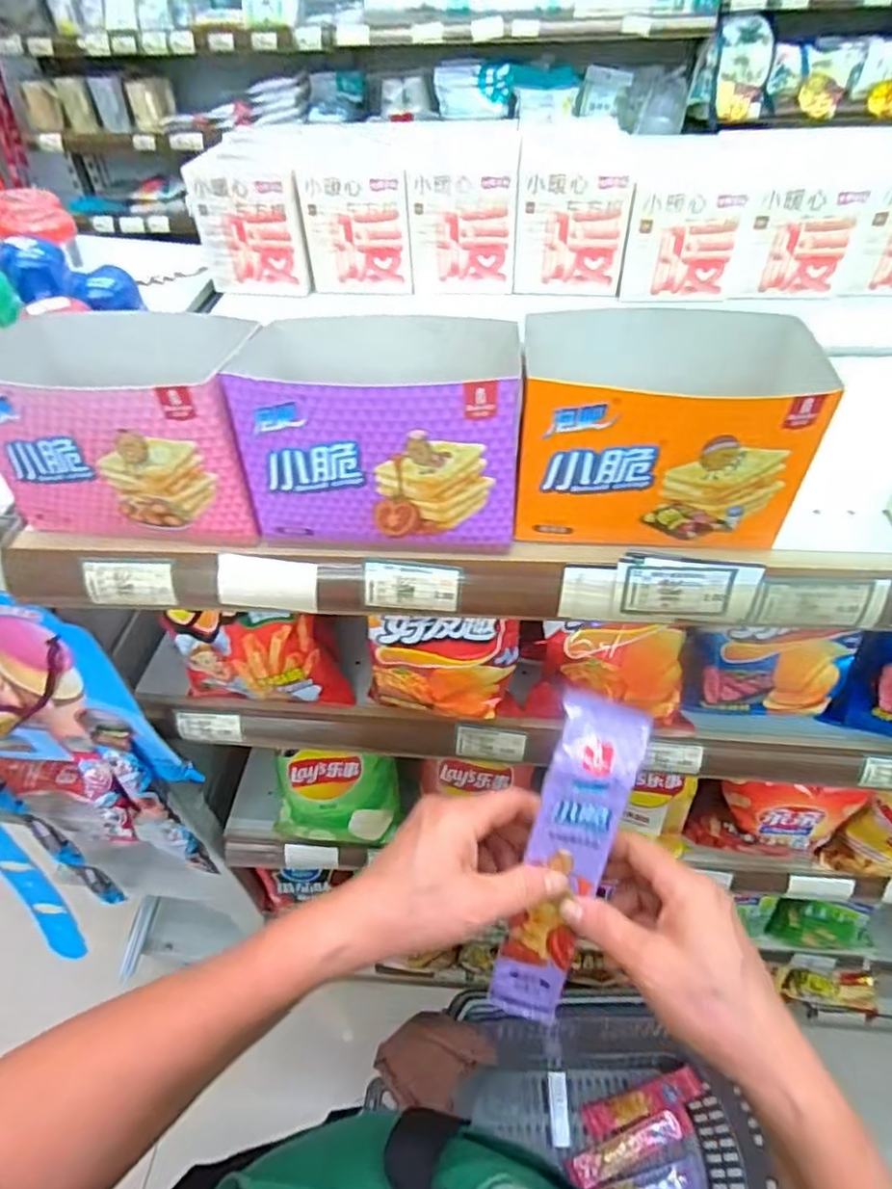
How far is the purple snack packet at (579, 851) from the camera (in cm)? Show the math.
Opposite edges: (610, 702), (529, 1019)
Physical size ≈ 18.3 cm
Size in the image = sqrt((610 - 529)^2 + (1019 - 702)^2) = 327 px
Focal length ≈ 630 px
Distance from the camera = focal length * physical size / size in the image = 630 * 18.3 / 327 = 35.3 cm
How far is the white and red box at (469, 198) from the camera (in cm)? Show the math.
Opposite edges: (461, 122), (461, 294)
Physical size ≈ 18.4 cm
Size in the image = 294 - 122 = 172 px
Distance from the camera = focal length * physical size / size in the image = 630 * 18.4 / 172 = 67.4 cm
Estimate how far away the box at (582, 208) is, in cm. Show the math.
Opposite edges: (579, 121), (568, 296)
Physical size ≈ 18.7 cm
Size in the image = sqrt((579 - 568)^2 + (296 - 121)^2) = 175 px
Distance from the camera = focal length * physical size / size in the image = 630 * 18.7 / 175 = 67.3 cm
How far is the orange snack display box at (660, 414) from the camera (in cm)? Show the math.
Opposite edges: (523, 406), (839, 406)
Physical size ≈ 19.6 cm
Size in the image = 839 - 523 = 316 px
Distance from the camera = focal length * physical size / size in the image = 630 * 19.6 / 316 = 39.1 cm
